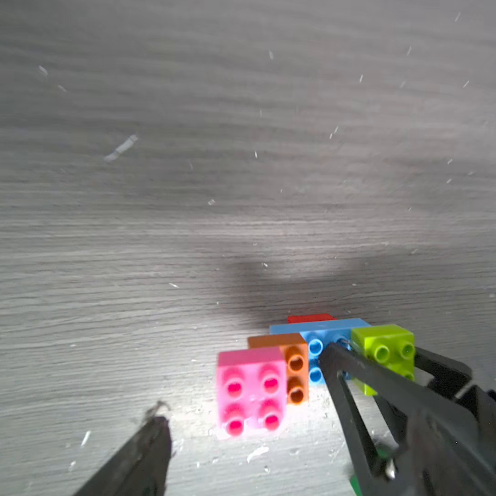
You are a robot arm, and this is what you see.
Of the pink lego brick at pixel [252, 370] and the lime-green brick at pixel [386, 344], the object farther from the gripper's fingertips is the lime-green brick.
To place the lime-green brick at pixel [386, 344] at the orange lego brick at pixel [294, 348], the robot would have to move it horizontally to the left in the image.
